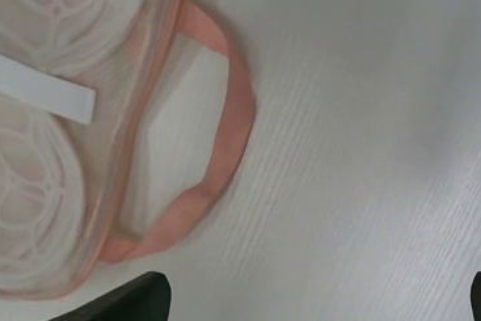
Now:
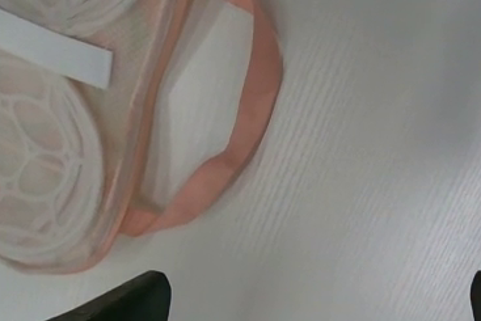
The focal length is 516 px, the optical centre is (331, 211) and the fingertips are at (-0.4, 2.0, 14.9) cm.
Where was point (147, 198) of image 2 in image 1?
[125, 226]
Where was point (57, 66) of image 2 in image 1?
[41, 102]
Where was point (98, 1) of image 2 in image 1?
[83, 44]
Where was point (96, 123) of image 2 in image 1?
[78, 156]
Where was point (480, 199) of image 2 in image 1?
[437, 227]
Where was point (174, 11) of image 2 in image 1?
[155, 54]
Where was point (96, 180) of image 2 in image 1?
[77, 209]
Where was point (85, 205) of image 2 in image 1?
[66, 233]
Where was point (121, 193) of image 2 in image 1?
[101, 222]
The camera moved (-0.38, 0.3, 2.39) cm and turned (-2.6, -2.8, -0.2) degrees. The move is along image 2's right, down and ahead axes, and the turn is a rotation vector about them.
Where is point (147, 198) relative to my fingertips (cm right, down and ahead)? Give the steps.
Same point in image 1: (125, 226)
Lens distortion: small
Without the rotation = (125, 226) rotated by (2.6, 2.8, 0.2) degrees = (154, 202)
Disparity in x = 154 − 147 = 7 px, too small to triangulate
Estimated depth ≈ 34.4 cm
Right of the camera = (x − centre x) × depth ÷ focal length = (147 − 331) × 34.4 ÷ 516 = -12.3 cm
Down from the camera = (y − centre y) × depth ÷ focal length = (198 − 211) × 34.4 ÷ 516 = -0.9 cm
From the fingertips = (right, down, depth) − fingertips = (-12.3, -0.9, 34.4) − (-0.4, 2.0, 14.9) = (-11.9, -2.9, 19.5) cm
Between the fingers? no
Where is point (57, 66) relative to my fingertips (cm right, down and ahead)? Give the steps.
Same point in image 1: (41, 102)
Lens distortion: small
Without the rotation = (41, 102) rotated by (2.6, 2.8, 0.2) degrees = (71, 79)
Disparity in x = 71 − 57 = 14 px
Pixels from centre = 71 − 331 = -260 px
Depth = (focal length × move right − pixels from centre × move ahead) ÷ disparity = (516 × (-0.38) − (-260) × 2.39) ÷ 14 = (-196.08 − (-621.4)) ÷ 14 = 425.32 ÷ 14 = 30.4 cm
Right of the camera ≈ -16.4 cm
Down from the camera ≈ -8.7 cm
From the fingertips = (right, down, depth) − fingertips = (-16.4, -8.7, 30.4) − (-0.4, 2.0, 14.9) = (-16.0, -10.7, 15.5) cm
Between the fingers? no
